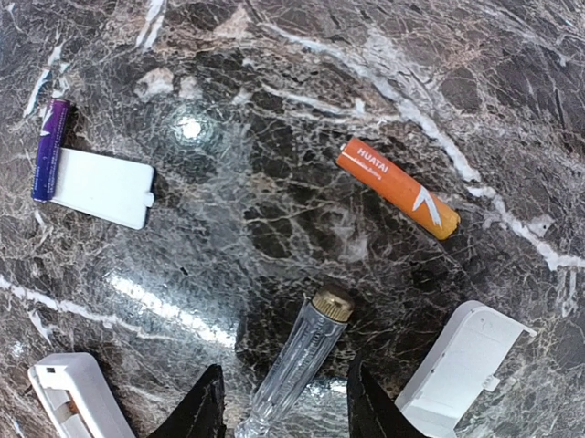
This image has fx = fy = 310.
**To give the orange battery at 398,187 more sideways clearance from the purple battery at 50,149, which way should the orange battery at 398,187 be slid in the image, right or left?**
Right.

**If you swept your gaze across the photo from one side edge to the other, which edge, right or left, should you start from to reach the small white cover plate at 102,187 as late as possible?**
Right.

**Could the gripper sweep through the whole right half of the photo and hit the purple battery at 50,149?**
No.

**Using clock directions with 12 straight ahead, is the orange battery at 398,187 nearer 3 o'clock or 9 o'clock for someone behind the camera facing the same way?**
3 o'clock.

